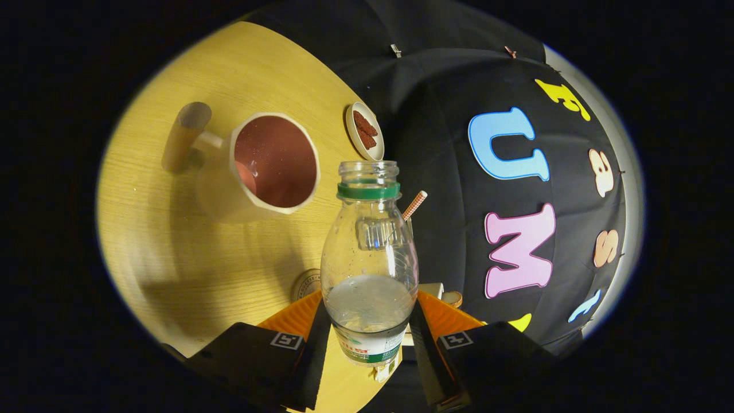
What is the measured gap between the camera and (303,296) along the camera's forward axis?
0.776 ft

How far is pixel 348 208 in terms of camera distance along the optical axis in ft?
0.31

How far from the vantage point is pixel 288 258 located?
0.24 m

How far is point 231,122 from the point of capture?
0.18m

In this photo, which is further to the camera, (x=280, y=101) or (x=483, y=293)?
(x=483, y=293)

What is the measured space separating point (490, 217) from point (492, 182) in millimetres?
138

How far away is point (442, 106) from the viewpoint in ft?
1.98

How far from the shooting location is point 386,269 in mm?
91

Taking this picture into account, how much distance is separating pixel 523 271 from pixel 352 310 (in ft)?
2.27

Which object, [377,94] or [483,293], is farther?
[377,94]

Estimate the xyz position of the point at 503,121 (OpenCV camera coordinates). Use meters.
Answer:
(0.504, -0.406, 0.503)

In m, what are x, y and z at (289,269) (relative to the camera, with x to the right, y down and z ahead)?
(-0.115, 0.090, 0.237)

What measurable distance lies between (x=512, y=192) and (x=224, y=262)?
2.439 feet

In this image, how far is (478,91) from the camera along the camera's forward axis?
0.53 meters

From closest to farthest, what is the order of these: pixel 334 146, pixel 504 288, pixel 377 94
pixel 334 146 < pixel 504 288 < pixel 377 94

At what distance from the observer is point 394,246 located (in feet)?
0.30

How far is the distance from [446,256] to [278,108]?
0.67m

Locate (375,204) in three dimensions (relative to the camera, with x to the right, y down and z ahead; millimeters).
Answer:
(2, -5, 92)

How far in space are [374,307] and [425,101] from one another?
0.84 metres

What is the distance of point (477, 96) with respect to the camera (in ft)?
1.76

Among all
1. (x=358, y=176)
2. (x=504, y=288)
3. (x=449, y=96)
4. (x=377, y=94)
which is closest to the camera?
(x=358, y=176)

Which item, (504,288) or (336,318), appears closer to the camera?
(336,318)

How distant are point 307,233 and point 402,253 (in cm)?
23.3
